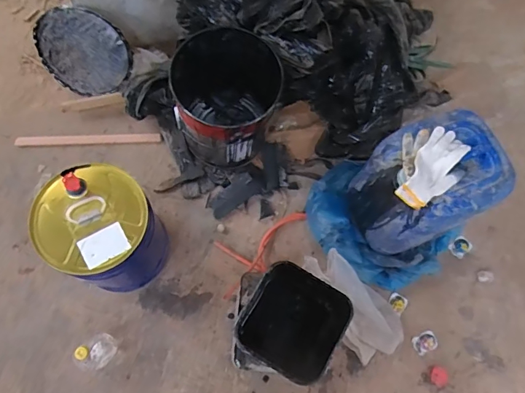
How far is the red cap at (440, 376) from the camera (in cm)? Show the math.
Opposite edges: (439, 366), (439, 387)
Real span ≈ 6.2 cm
Span in pixels = 387 - 366 = 21 px
Focal length ≈ 430 px
Depth = focal length × real span / span in pixels = 430 × 6.2 / 21 = 127.0 cm
